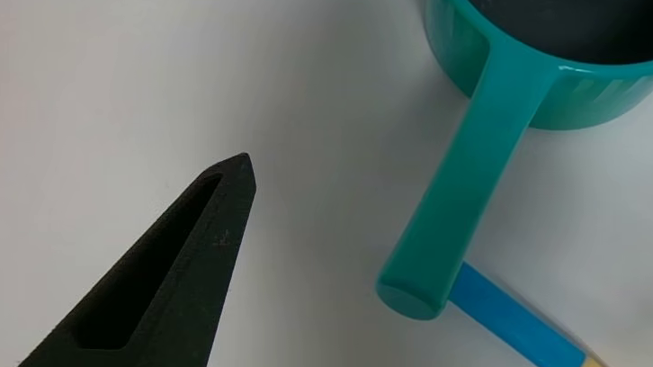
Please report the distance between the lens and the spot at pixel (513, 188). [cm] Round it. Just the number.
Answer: 24
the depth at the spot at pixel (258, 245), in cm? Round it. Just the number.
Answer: 25
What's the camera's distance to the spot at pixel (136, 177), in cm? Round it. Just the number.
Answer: 26
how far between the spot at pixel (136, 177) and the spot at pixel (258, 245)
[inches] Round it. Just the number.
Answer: 2
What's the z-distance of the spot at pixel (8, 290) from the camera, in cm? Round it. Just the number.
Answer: 24
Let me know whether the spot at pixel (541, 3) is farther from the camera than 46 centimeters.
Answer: No.
